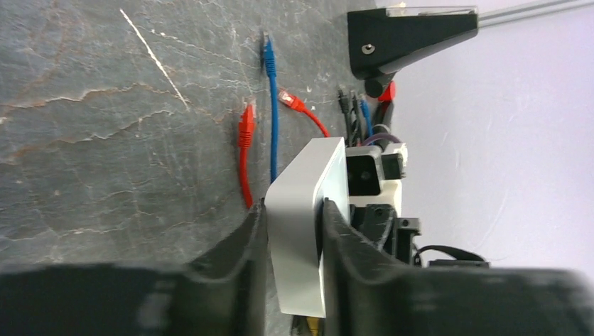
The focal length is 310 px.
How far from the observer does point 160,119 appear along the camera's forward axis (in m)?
0.196

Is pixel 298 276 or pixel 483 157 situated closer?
pixel 298 276

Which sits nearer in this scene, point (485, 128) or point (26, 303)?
point (26, 303)

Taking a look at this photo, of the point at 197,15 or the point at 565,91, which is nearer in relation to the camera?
the point at 197,15

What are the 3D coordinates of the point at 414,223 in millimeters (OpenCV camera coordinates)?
(94, 44, 244)

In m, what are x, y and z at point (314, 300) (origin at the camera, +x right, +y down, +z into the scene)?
(0.008, 0.063, 0.147)

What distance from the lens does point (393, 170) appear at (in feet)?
0.906

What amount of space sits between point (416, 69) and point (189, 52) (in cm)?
78.2

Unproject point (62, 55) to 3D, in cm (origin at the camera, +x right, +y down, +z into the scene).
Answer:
(-11.3, -5.4, 14.9)

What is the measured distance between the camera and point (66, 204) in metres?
0.148

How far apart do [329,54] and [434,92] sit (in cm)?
49.7

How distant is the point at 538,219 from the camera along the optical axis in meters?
0.697

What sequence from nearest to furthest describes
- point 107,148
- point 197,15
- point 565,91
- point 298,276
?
1. point 298,276
2. point 107,148
3. point 197,15
4. point 565,91

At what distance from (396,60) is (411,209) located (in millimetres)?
452

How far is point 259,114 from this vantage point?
0.292 m

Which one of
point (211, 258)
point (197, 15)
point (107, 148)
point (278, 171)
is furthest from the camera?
point (278, 171)

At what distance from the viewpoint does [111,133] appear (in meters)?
0.168

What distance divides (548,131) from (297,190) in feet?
2.691

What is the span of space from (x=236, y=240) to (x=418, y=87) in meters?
0.869

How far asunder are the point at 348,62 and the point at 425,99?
404 millimetres

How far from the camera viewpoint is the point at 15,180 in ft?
0.434

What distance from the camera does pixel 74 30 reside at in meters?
0.154

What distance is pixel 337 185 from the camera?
0.595 ft
